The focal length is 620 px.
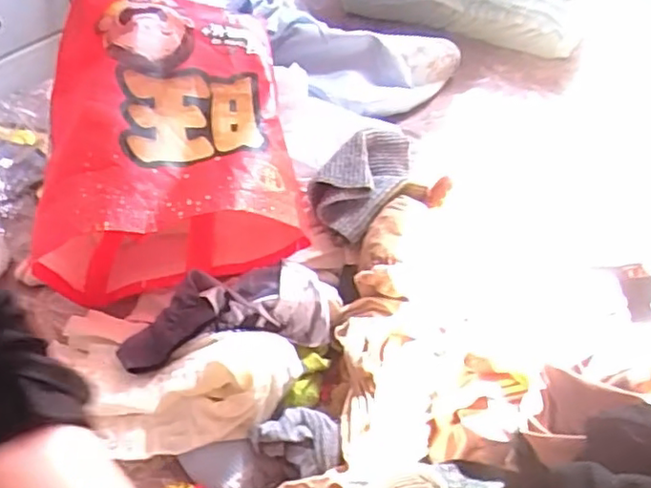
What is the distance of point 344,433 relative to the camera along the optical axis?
1.536 feet

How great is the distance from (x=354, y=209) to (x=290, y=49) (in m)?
0.418

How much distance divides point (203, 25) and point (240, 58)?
2.24 inches

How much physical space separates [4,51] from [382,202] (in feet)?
3.598

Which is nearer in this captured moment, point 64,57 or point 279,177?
point 279,177

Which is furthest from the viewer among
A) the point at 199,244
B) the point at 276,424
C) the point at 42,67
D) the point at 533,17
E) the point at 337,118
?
the point at 42,67

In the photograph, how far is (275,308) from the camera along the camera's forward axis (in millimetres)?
558

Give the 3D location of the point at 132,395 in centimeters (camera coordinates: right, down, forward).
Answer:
(-16.6, 13.1, 53.0)

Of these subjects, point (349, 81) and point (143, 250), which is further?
point (349, 81)

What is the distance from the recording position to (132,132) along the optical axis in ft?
1.918

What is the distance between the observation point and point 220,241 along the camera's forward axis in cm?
66.7

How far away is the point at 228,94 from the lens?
642 millimetres

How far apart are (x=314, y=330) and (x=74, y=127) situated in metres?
0.306

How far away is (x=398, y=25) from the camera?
119.0 cm

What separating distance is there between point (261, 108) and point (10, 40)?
99.2 centimetres

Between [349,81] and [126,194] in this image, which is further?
[349,81]

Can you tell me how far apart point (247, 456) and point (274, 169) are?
0.849 ft

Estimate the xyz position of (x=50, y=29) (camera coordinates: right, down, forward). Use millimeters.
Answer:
(-613, -478, 1375)

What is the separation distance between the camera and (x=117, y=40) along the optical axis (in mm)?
640

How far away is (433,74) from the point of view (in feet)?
3.214

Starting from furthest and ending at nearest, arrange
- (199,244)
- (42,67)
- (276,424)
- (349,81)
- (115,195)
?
(42,67) → (349,81) → (199,244) → (115,195) → (276,424)

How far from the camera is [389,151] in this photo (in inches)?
28.75

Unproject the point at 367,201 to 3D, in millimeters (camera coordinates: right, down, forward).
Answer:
(44, -45, 648)
